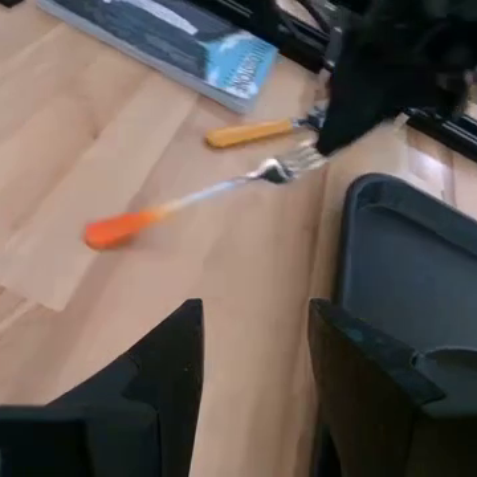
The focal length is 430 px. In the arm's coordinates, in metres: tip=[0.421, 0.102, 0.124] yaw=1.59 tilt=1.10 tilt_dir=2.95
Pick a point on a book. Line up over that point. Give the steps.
Book: at (166, 32)
Going straight down, the gripper lands at: (136, 447)
Gap right in the picture ≈ -0.025 m (as if seen from straight overhead; perspective puts the point's pixel right of the landing spot)
Gap up in the picture ≈ 0.376 m
Picture right, in the arm's axes = (cos(yaw), sin(yaw)) = (cos(1.59), sin(1.59)) = (-0.019, 1.000)
Picture up, in the arm's axes = (-sin(yaw), cos(yaw)) = (-1.000, -0.019)
Move = gap right · picture right + gap up · picture up = -0.025 · (-0.019, 1.000) + 0.376 · (-1.000, -0.019) = (-0.376, -0.032) m
New position = tip + move = (0.421, 0.102) + (-0.376, -0.032) = (0.045, 0.070) m
Distance to move = √((-0.376)² + (-0.032)²) = 0.377 m
Lined up to begin with (within 0.02 m)? 0.377 ≥ 0.02, so no
